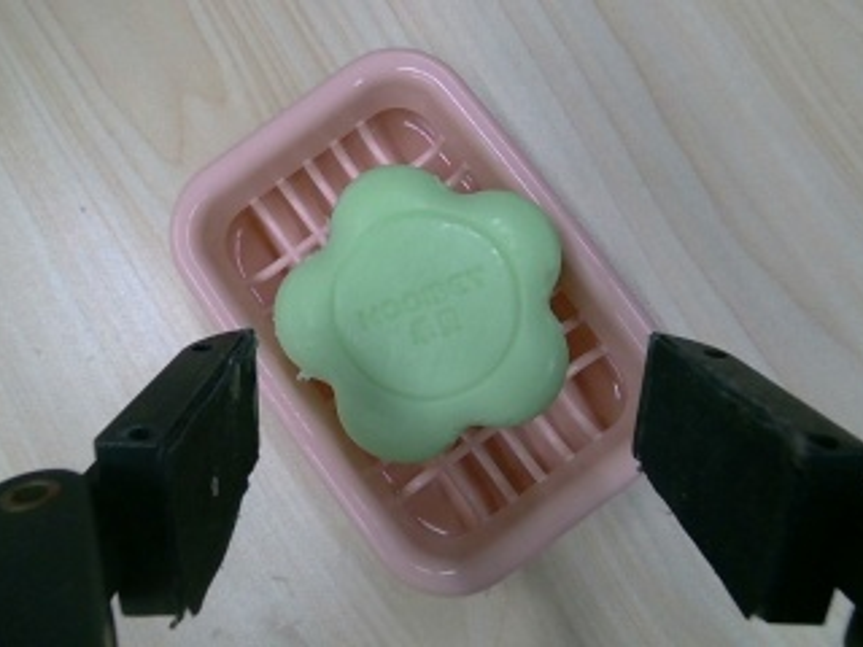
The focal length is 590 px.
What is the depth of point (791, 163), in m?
0.172
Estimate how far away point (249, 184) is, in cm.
14.9
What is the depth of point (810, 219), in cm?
17.0
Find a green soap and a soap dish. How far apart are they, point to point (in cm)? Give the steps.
Green soap: pixel (416, 322), depth ~ 12.0 cm
Soap dish: pixel (457, 516), depth ~ 14.9 cm
Gap across the image ~ 5.1 cm
Depth gap = 14.9 - 12.0 = 2.9 cm
Total distance = sqrt(gap across the image**2 + depth gap**2) = sqrt(5.1**2 + 2.9**2) = 5.9 cm
